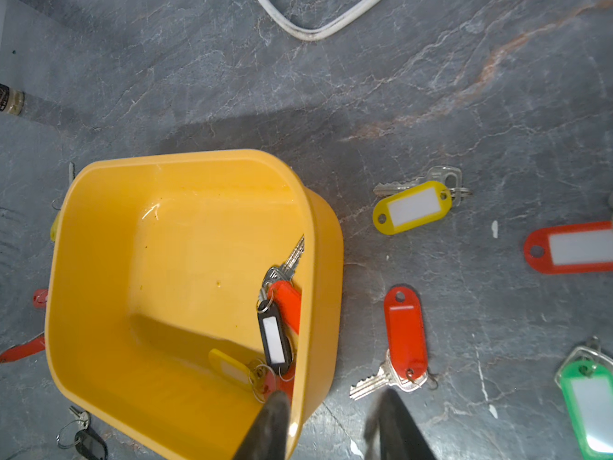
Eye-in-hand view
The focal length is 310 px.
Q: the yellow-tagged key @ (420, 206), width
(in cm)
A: 2.2
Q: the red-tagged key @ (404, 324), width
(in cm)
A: 2.2
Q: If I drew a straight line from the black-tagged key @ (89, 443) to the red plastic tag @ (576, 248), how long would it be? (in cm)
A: 44.6
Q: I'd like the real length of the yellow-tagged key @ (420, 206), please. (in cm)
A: 4.9
